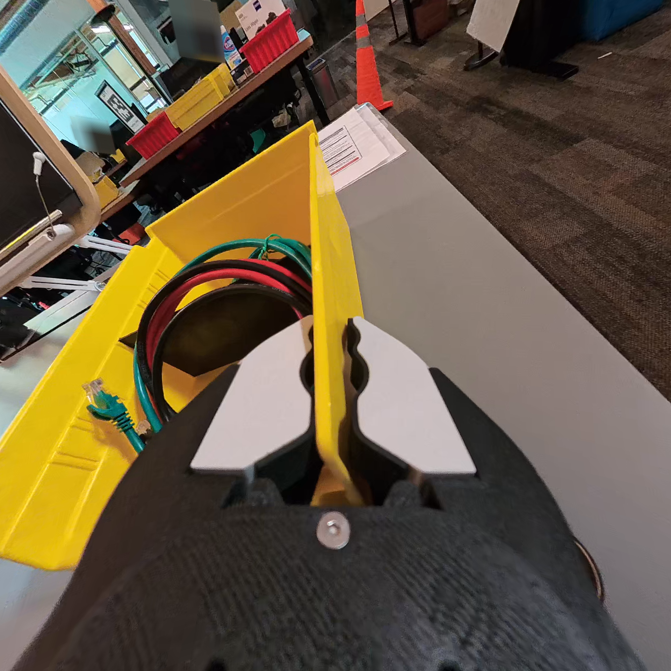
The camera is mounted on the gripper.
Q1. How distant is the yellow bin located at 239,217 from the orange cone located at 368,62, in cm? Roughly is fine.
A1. ~287 centimeters

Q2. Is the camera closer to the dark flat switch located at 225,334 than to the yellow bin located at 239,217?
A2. yes

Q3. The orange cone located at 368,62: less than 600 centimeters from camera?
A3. yes

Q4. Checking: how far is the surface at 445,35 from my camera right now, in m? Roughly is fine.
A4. ~2.90 meters

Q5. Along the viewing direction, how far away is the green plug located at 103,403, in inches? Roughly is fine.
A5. ~7 inches

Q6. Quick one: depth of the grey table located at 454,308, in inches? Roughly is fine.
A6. ~8 inches

